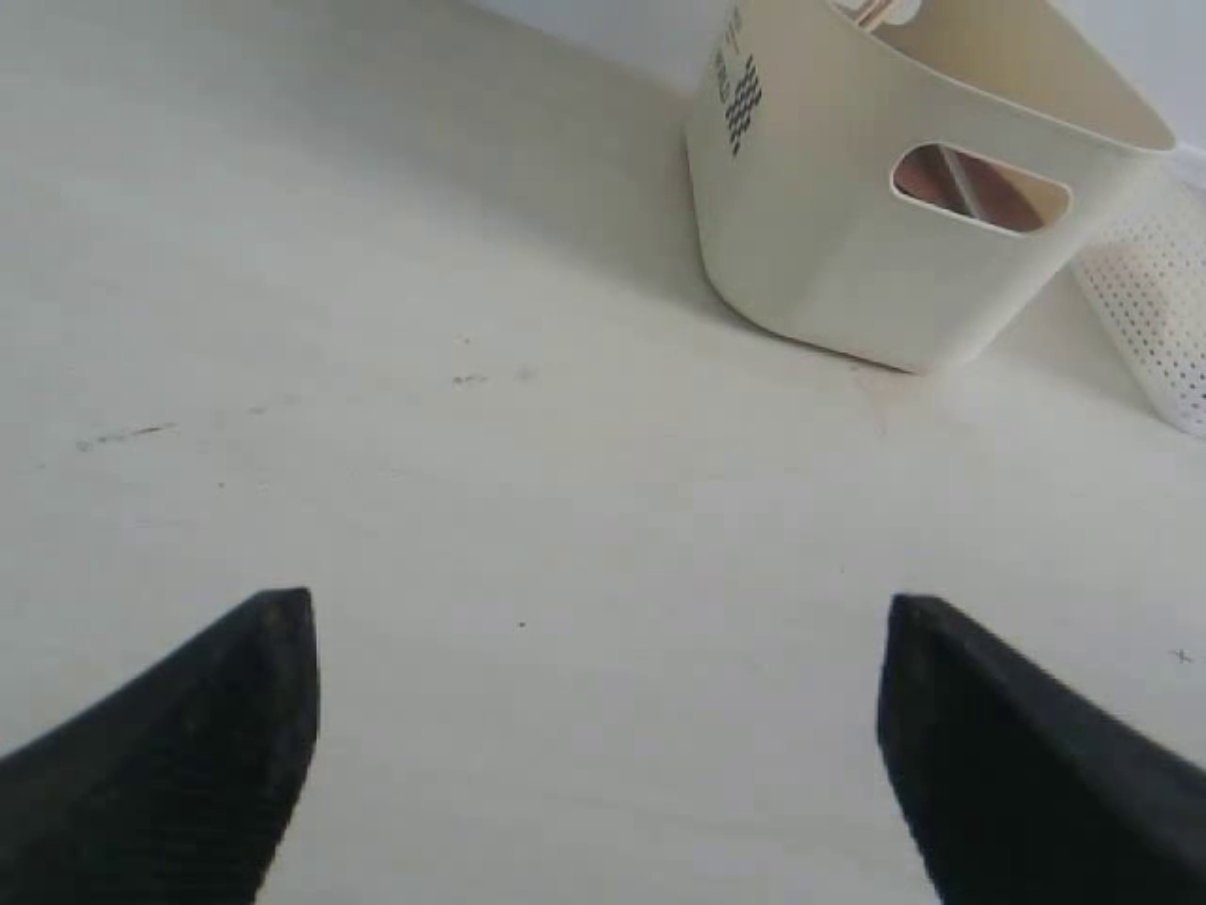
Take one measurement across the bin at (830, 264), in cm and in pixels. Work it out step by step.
Physical span ≈ 21.2 cm
Opposite edges: (692, 187), (1142, 187)
Apparent span = 1142 - 692 = 450 px
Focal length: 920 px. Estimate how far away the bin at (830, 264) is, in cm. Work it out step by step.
Distance from the camera = focal length * physical span / apparent span = 920 * 21.2 / 450 = 43.3 cm
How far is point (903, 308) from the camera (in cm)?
43.5
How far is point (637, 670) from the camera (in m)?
0.295
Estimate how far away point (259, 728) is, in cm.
10.0
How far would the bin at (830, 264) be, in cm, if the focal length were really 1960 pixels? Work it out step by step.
Distance from the camera = focal length * physical span / apparent span = 1960 * 21.2 / 450 = 92.3 cm
